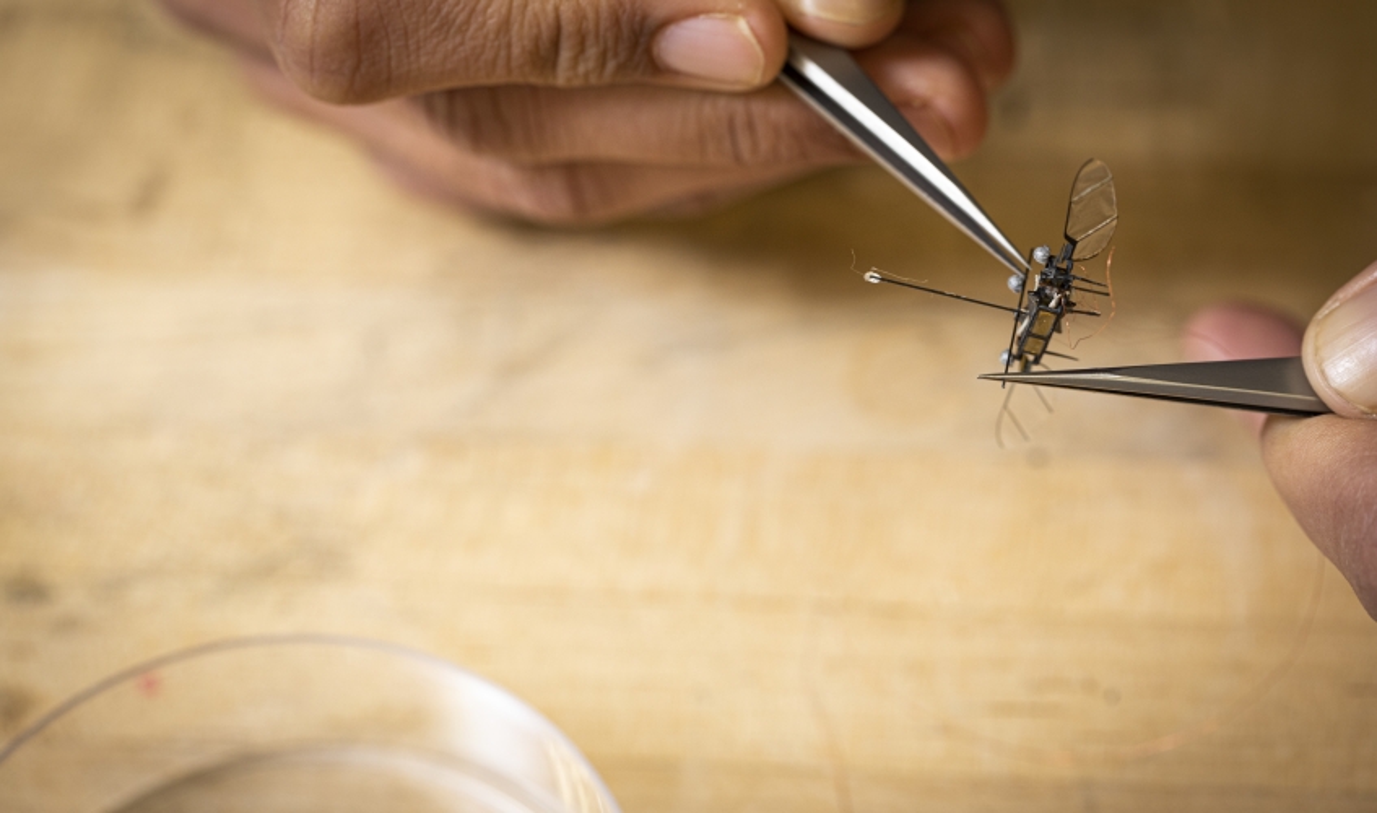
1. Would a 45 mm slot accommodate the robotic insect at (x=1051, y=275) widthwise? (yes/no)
Yes
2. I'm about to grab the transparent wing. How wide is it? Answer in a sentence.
It's about 5 mm across.
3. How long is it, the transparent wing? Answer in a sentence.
That's around 11 mm.
